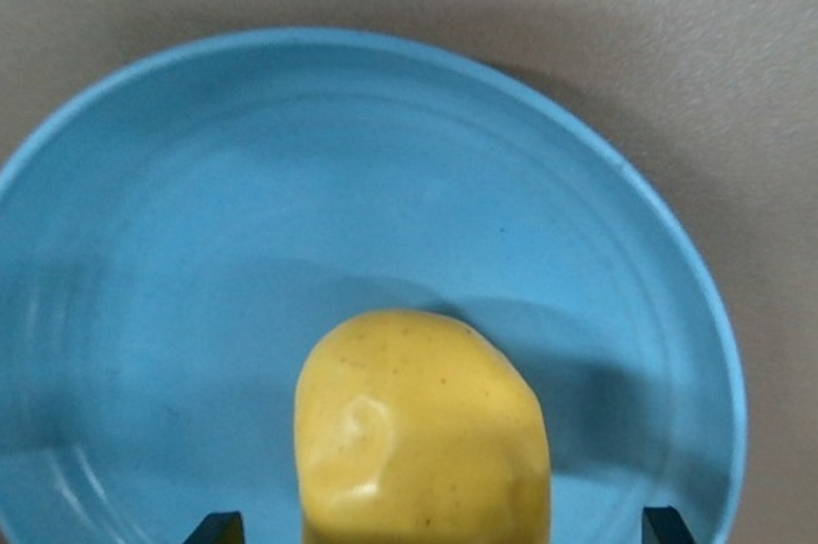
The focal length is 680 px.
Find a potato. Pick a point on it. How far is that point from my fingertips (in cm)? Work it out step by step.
Where the fingertips would meet: at (444, 523), depth ≈ 16.4 cm
Potato: at (424, 448), depth ≈ 14.3 cm
Ahead = object depth - fingertip depth = 14.3 - 16.4 = -2.1 cm
Right of the fingertips ≈ -0.3 cm
Down from the fingertips ≈ -2.4 cm
Straight-line distance = sqrt(ahead^2 + right^2 + down^2) = sqrt((-2.1)^2 + (-0.3)^2 + (-2.4)^2) = 3.2 cm
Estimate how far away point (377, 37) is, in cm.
13.9
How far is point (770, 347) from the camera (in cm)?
17.4
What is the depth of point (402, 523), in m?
0.141
